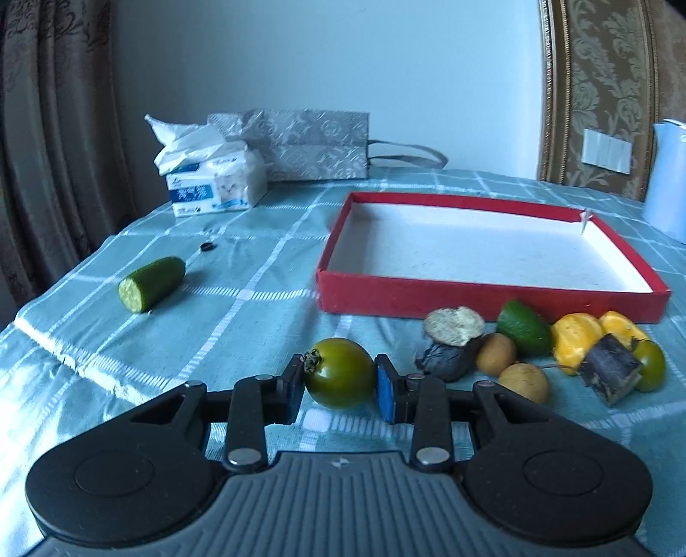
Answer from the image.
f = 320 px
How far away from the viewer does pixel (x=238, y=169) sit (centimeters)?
39.8 cm
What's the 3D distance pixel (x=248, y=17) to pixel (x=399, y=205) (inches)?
29.1 in
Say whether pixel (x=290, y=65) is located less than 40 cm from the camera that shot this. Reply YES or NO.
NO
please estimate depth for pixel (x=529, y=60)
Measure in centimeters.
53.6 cm
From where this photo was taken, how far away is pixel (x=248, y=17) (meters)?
0.605 m
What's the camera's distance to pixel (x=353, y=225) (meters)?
0.346 m
